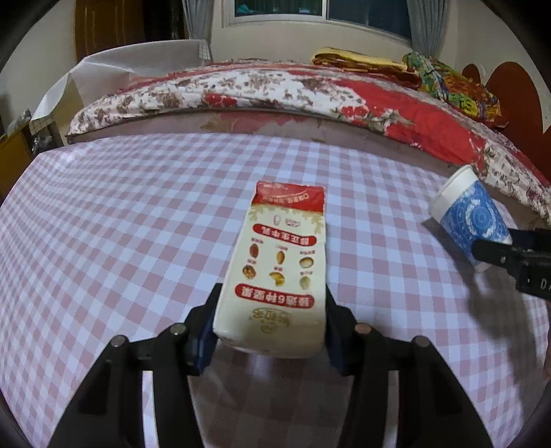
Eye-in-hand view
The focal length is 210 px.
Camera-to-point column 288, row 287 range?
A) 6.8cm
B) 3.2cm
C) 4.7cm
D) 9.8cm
D
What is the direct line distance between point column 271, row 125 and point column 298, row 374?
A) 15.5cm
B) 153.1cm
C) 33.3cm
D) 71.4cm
C
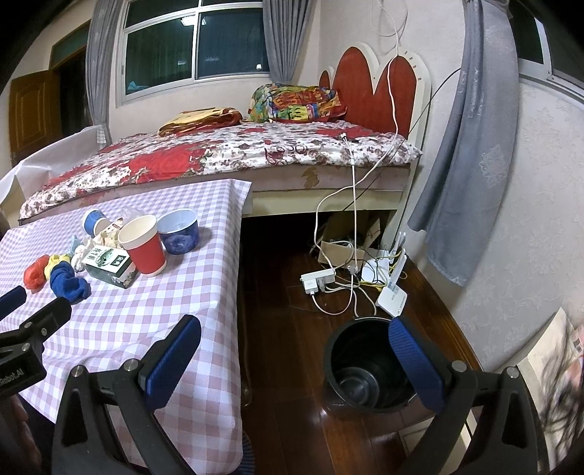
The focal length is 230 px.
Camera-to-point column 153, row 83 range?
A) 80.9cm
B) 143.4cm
B
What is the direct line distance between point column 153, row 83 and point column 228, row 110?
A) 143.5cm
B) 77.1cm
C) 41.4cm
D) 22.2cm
A
